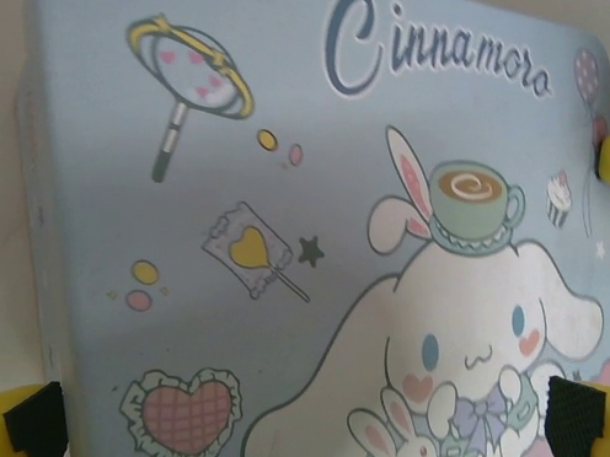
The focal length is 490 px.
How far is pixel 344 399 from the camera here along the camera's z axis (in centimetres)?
9.3

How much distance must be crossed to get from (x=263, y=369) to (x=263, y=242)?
2.2 cm

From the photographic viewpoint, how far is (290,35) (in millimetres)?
88

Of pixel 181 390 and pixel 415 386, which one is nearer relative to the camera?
pixel 181 390

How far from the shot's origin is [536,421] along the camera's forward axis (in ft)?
0.441

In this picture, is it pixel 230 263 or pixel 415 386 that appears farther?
pixel 415 386

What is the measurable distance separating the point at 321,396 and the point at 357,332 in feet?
0.046

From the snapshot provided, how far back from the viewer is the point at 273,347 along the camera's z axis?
84 millimetres

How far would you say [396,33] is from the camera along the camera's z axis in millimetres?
104

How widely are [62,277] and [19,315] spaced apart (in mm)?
72

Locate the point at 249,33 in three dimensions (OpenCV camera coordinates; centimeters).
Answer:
(-1.0, -3.4, 8.4)

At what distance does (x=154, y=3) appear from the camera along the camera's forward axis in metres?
0.076

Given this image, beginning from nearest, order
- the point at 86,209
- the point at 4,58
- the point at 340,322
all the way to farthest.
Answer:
the point at 86,209 → the point at 340,322 → the point at 4,58

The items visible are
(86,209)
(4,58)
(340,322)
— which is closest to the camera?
(86,209)

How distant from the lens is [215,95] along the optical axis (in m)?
0.081

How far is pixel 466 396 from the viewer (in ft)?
0.379

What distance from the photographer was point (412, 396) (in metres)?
0.104

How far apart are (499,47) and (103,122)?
102mm

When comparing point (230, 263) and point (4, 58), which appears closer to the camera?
point (230, 263)

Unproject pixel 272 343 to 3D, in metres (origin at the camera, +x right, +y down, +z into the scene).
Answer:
(-0.006, 0.020, 0.084)

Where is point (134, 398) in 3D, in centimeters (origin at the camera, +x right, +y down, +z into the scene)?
(-2.6, 2.6, 7.2)

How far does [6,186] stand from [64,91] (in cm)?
7.3
